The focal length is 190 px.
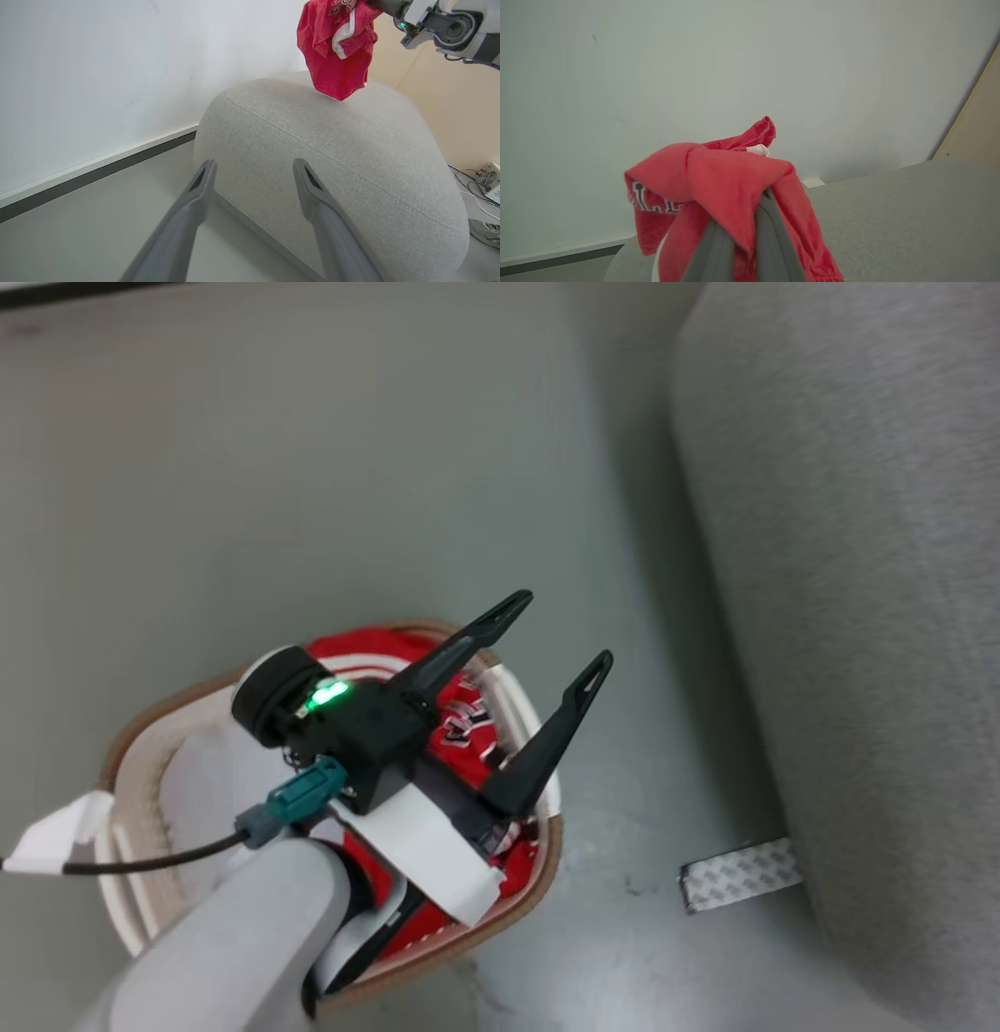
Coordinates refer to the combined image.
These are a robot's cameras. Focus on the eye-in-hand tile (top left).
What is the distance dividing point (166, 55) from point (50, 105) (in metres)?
0.28

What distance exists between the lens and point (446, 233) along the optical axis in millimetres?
271

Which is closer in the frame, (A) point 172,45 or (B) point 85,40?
(B) point 85,40

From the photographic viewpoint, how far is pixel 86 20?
0.33m

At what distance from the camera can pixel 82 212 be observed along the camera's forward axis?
442 millimetres

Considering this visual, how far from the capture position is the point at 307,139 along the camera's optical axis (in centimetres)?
34.3

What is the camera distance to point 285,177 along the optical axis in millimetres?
348

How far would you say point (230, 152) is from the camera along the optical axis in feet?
1.30

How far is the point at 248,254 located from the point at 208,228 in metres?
0.13

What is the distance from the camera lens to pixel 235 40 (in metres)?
0.68

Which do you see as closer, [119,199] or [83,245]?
[83,245]

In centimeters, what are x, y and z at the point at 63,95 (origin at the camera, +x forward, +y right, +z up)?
(36.2, -37.2, 10.7)

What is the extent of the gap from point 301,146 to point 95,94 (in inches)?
17.87

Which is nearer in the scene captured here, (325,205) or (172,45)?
(325,205)

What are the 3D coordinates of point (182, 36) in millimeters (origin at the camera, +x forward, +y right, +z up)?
(506, -182, 305)

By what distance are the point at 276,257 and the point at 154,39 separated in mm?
625

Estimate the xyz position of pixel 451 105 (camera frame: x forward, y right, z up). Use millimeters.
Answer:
(1176, 1311, 289)

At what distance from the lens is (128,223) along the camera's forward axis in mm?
458

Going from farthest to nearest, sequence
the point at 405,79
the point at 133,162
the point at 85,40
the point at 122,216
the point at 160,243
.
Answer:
the point at 405,79
the point at 133,162
the point at 122,216
the point at 85,40
the point at 160,243

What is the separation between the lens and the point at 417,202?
0.29 m

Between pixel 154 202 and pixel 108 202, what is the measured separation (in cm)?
11.2

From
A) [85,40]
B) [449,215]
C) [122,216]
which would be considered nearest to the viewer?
[449,215]

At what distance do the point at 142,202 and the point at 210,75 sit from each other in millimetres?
464
